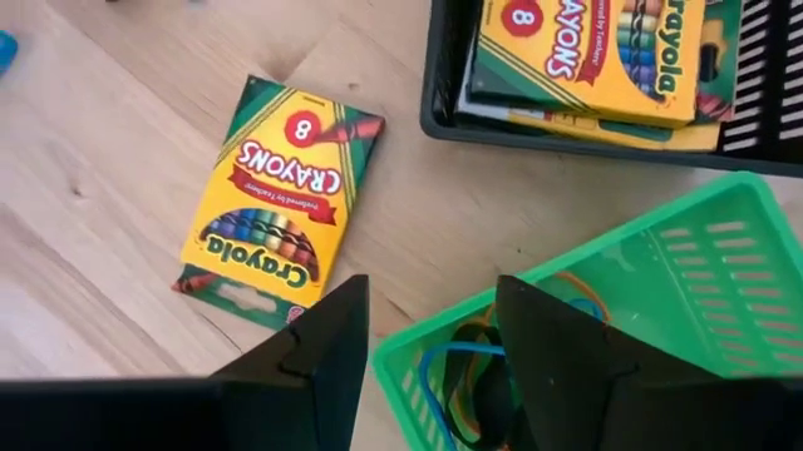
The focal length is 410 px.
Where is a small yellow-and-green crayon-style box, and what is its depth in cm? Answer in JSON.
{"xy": [277, 201], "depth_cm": 19.2}
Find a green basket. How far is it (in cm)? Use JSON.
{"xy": [693, 273], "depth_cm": 18.4}
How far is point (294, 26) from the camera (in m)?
0.208
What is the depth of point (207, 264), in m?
0.193
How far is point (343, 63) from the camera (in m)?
0.207
